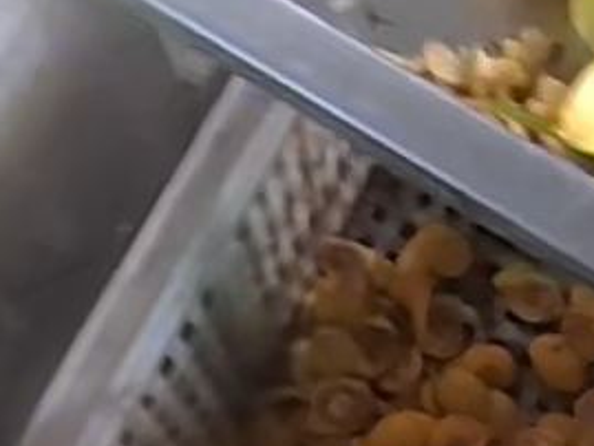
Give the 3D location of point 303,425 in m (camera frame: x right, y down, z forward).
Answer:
(0.004, 0.121, 0.742)

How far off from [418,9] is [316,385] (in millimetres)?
389

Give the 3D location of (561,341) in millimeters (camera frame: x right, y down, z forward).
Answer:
(163, 73, 754)

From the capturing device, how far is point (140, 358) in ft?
1.68

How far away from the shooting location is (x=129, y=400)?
0.52 metres

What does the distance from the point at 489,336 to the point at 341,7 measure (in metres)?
0.42

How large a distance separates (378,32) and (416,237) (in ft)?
1.36

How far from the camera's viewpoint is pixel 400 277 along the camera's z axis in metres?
0.76

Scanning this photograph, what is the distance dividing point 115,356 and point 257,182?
0.11 meters

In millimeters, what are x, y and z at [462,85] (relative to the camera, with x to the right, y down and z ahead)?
(49, -41, 368)

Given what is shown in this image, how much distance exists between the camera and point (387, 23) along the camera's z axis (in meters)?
0.39

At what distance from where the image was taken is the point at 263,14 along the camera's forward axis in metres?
0.33

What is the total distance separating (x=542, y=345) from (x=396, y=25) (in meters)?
0.42

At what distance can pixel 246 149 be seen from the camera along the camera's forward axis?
526mm

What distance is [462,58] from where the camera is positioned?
1.226 feet

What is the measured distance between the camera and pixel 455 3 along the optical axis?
391 millimetres

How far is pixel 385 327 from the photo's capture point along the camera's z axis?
0.76m

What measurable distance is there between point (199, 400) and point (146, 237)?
0.516 feet
